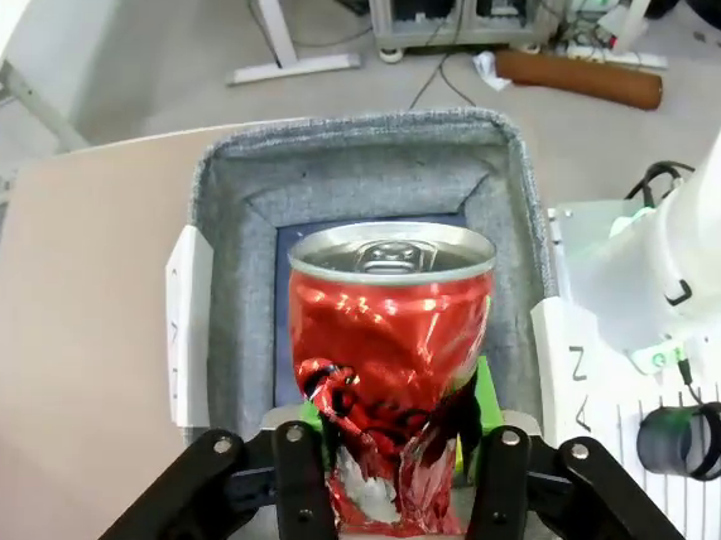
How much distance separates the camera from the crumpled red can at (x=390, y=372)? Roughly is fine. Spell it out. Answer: One hundred ten millimetres
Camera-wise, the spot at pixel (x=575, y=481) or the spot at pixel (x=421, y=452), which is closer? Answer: The spot at pixel (x=575, y=481)
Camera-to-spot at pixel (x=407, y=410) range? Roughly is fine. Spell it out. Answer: One hundred twelve millimetres
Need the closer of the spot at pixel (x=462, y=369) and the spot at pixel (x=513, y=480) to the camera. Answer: The spot at pixel (x=513, y=480)
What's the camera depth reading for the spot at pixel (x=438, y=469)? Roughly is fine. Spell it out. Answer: One hundred nineteen millimetres
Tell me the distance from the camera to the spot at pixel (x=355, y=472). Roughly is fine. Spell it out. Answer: One hundred eighteen millimetres
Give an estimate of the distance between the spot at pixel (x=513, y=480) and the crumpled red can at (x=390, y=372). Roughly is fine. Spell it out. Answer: Forty millimetres
